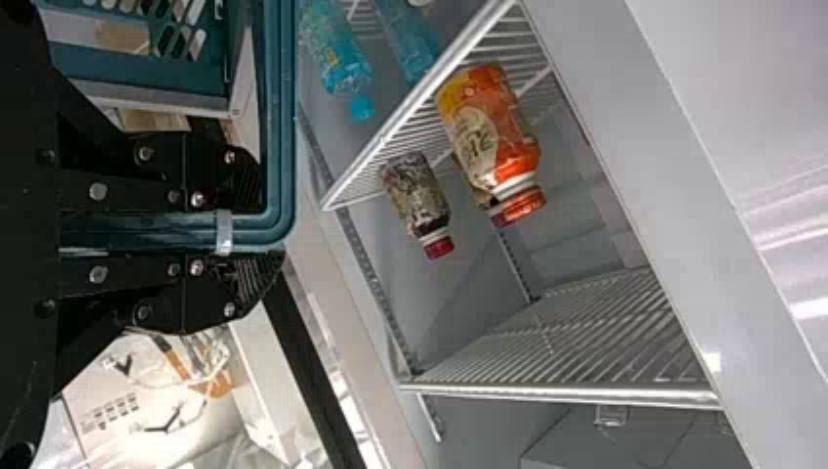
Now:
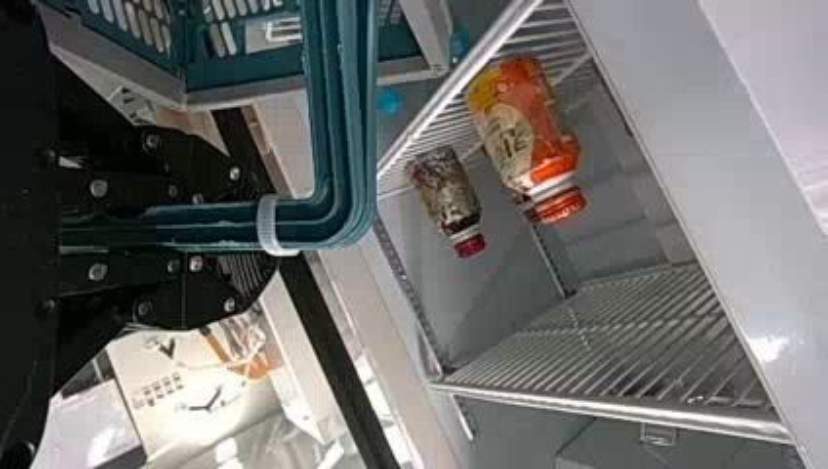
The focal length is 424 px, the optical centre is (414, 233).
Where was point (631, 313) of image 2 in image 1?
[590, 313]
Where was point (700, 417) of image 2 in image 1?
[646, 393]
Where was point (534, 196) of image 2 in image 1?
[498, 194]
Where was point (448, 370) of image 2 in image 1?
[417, 372]
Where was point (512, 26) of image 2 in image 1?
[478, 34]
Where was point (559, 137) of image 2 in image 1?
[521, 139]
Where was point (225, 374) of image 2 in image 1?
[185, 393]
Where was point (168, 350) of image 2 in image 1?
[125, 368]
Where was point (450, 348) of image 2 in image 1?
[419, 352]
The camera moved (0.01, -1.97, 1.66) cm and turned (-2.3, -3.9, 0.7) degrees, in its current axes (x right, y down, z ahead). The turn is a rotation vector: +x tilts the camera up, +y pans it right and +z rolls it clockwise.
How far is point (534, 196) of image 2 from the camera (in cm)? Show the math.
In image 1: (498, 194)
Lens distortion: small
With the camera's turn undone = (498, 194) rotated by (2.3, 3.9, -0.7) degrees = (528, 175)
Shift in y = 175 - 196 = -21 px
Pixels from centre = 175 - 233 = -58 px
Depth = (focal length × move down - pixels from centre × move ahead) / shift = (424 × (-1.97) - (-58) × 1.66) / (-21) = (-835.28 - (-96.28)) / (-21) = -739 / (-21) = 35.2 cm
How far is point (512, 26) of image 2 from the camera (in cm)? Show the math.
In image 1: (478, 34)
Lens distortion: small
With the camera's turn undone = (478, 34) rotated by (2.3, 3.9, -0.7) degrees = (507, 9)
Shift in y = 9 - 26 = -17 px
Pixels from centre = 9 - 233 = -224 px
Depth = (focal length × move down - pixels from centre × move ahead) / shift = (424 × (-1.97) - (-224) × 1.66) / (-17) = (-835.28 - (-371.84)) / (-17) = -463.44 / (-17) = 27.3 cm
